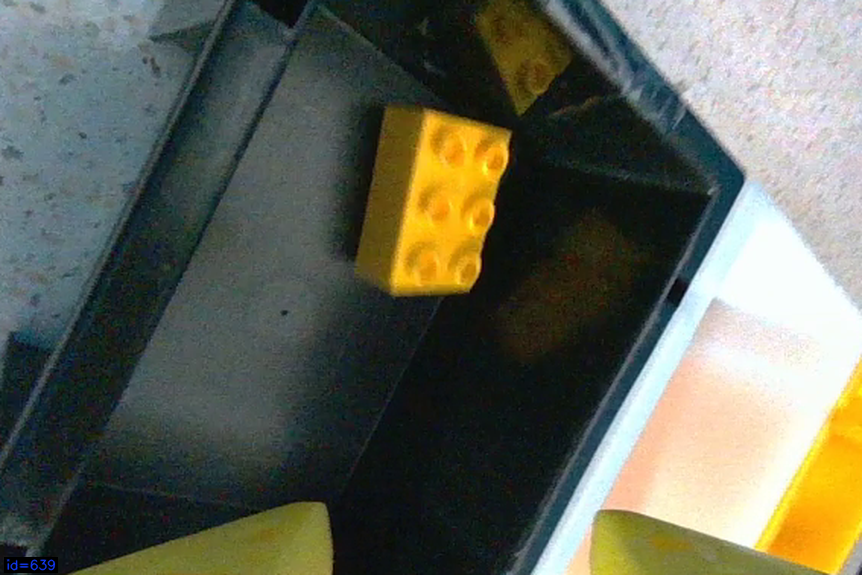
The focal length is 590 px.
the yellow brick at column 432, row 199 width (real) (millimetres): 36
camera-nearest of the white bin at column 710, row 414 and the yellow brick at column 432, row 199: yellow brick
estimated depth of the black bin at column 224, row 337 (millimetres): 167
